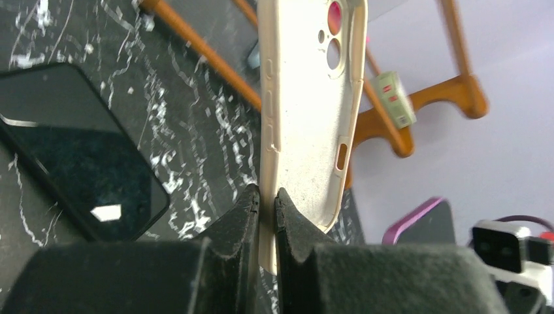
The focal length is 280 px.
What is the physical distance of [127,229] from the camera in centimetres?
22.9

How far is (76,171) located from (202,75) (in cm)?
21.1

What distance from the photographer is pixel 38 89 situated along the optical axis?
0.672 ft

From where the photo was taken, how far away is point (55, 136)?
0.21m

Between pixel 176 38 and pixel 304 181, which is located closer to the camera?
pixel 304 181

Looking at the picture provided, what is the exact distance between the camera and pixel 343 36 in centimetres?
15.5

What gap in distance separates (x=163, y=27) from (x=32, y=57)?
0.16 m

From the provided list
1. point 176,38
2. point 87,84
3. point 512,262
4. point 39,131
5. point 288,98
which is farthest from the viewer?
point 176,38

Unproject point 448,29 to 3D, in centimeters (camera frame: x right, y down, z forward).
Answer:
(25.6, -18.9, 40.5)

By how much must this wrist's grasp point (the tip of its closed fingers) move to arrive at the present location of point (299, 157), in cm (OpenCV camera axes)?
(1.7, -1.9, 0.4)

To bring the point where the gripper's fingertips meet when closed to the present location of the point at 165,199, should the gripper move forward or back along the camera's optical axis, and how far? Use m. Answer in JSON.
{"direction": "forward", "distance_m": 0.116}

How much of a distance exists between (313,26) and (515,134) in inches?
25.17

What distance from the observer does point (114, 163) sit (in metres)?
0.24

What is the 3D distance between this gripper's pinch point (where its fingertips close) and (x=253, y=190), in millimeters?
17

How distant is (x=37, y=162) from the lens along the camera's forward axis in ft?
0.63

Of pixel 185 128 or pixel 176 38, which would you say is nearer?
pixel 185 128

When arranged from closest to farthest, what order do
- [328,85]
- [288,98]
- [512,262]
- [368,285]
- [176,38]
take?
1. [368,285]
2. [288,98]
3. [328,85]
4. [512,262]
5. [176,38]

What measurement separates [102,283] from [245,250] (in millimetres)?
41

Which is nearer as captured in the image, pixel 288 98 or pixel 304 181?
pixel 288 98

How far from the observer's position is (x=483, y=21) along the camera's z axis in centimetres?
60.6

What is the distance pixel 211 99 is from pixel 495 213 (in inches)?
23.93

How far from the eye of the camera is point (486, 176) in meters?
0.59

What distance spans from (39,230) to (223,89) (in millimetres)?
272

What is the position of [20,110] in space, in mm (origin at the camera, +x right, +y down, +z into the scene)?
(-174, -34, 193)

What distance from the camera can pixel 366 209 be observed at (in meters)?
0.73

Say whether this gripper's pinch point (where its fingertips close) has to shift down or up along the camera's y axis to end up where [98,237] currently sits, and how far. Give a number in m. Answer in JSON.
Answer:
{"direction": "down", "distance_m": 0.041}

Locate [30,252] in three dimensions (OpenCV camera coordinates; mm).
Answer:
(-160, 62, 184)
